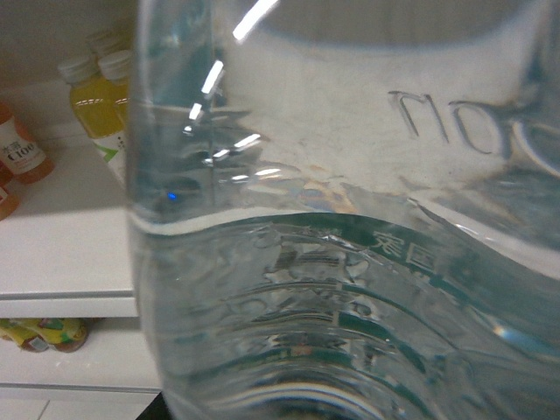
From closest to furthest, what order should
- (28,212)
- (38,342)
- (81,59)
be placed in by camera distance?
(81,59) < (28,212) < (38,342)

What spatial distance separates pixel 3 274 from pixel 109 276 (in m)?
0.164

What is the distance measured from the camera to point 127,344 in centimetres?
66.8

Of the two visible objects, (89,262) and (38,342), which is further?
(38,342)

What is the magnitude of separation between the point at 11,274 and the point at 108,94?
0.846 ft

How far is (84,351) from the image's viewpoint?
675mm

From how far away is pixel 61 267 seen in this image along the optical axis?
426mm

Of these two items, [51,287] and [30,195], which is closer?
[51,287]

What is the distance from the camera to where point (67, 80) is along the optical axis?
0.397 m

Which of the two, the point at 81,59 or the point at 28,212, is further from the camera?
the point at 28,212

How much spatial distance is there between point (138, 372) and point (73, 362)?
0.489ft

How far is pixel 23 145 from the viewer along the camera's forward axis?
569mm

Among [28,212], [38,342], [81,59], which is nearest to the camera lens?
[81,59]

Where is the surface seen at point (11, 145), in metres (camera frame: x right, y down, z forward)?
(-0.440, -0.115, 0.557)

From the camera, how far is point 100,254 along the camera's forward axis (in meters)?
0.428

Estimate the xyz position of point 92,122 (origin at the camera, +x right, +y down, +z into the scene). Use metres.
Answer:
(-0.233, -0.114, 0.417)

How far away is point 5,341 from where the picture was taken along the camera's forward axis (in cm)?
73.3

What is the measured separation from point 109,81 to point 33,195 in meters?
0.311

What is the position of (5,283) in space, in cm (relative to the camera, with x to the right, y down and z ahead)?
(-34.4, 8.0, 42.6)

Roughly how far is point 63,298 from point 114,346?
32.2cm

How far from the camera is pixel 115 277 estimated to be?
0.391 metres

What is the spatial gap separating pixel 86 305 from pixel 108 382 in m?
0.314

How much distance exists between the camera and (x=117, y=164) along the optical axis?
457mm
